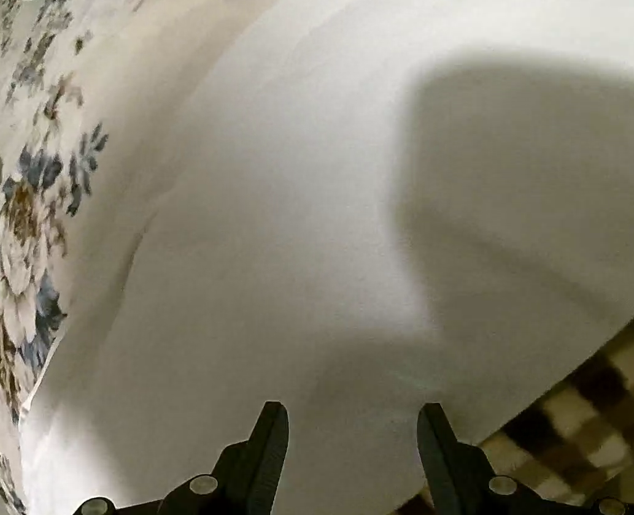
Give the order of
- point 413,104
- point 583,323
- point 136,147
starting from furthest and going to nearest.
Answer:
point 136,147 > point 413,104 > point 583,323

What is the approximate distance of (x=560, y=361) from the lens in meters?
0.10

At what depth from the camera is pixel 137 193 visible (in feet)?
0.68

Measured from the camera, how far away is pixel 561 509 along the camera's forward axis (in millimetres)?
55

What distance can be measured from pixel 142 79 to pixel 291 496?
0.26 meters

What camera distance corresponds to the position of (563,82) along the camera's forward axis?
99mm

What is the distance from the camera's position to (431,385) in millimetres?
120

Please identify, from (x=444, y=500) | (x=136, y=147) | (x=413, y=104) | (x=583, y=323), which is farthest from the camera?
(x=136, y=147)

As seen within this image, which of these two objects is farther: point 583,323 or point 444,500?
point 583,323

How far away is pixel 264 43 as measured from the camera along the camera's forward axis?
16.7 cm

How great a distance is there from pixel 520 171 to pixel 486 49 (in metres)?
0.05

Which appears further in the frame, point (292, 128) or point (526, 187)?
point (292, 128)

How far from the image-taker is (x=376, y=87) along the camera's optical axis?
135 millimetres

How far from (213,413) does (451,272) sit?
0.430ft

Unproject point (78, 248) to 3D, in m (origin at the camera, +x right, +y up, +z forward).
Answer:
(-0.183, 0.013, 0.247)

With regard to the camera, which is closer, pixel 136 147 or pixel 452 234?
pixel 452 234

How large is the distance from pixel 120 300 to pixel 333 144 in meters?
0.16

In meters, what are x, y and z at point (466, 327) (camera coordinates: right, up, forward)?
(0.049, -0.022, 0.115)

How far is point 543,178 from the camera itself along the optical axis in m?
0.10

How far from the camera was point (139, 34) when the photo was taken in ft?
0.73

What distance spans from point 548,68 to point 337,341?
128 millimetres

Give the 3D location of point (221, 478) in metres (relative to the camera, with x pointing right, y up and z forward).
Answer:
(-0.024, -0.051, 0.076)

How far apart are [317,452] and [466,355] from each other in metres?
0.07
